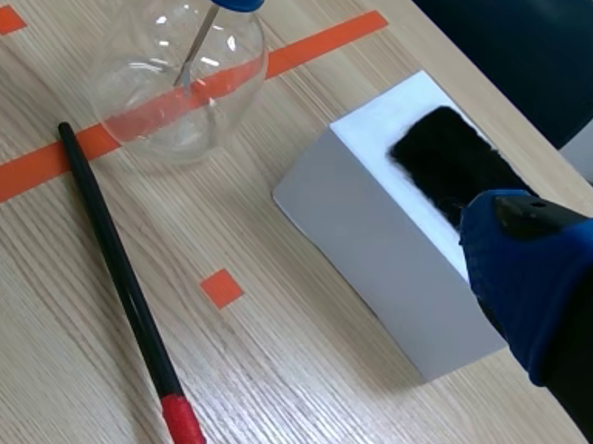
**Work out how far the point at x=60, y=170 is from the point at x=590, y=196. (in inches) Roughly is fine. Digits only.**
19

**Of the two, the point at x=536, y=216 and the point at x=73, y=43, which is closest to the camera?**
point at x=536, y=216

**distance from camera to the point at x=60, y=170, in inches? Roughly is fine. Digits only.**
13

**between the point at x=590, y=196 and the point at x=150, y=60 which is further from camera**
point at x=590, y=196

